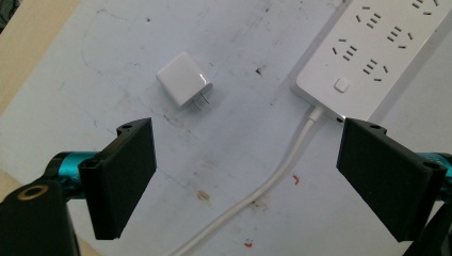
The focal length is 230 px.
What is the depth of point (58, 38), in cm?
30.0
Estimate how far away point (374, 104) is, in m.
0.24
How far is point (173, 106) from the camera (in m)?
0.29
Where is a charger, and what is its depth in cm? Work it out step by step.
Pixel: (184, 80)
Opposite edges: (169, 61), (196, 97)
Span in the image = √((196 - 169)² + (97 - 61)²) = 45 px
True span ≈ 5.1 cm
Depth = focal length × true span / span in the image = 230 × 5.1 / 45 = 26.1 cm
